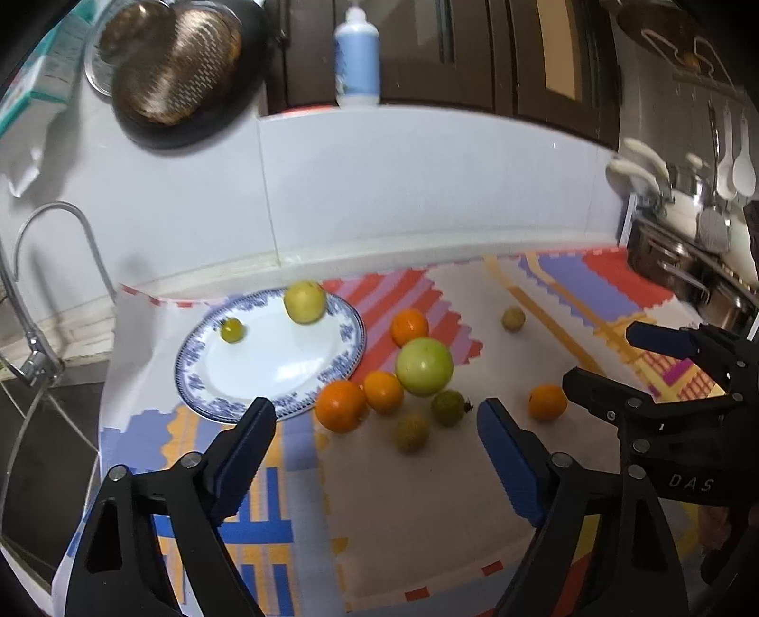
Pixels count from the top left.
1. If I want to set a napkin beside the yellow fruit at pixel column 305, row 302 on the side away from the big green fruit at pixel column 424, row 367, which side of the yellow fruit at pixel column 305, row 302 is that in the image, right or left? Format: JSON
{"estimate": "left"}
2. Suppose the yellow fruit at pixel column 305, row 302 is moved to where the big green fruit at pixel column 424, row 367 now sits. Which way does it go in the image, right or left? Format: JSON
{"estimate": "right"}
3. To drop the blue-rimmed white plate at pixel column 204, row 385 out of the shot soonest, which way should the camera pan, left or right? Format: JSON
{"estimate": "right"}
